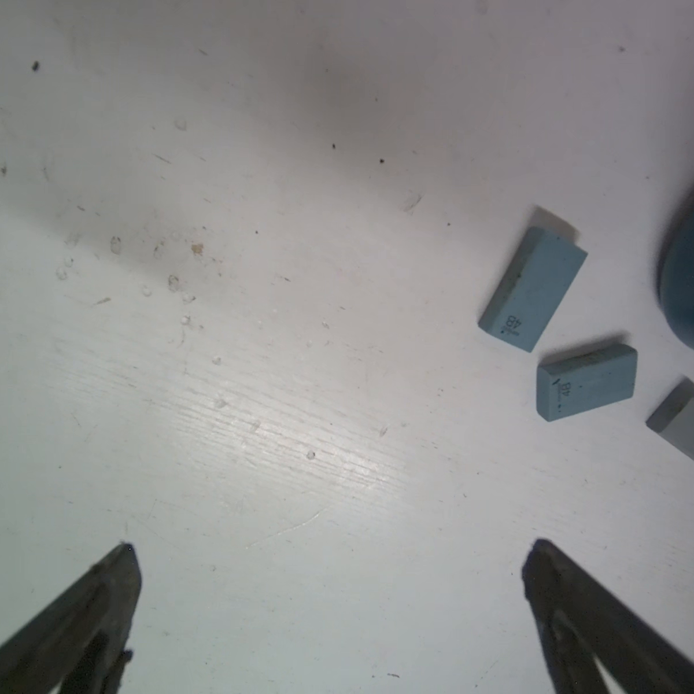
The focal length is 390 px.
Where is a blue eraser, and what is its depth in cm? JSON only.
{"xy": [547, 261], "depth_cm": 15.6}
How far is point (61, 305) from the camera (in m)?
0.141
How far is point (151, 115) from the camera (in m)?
0.126
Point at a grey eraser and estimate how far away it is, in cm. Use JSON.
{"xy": [686, 423], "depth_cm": 20.1}
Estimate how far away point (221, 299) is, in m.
0.150
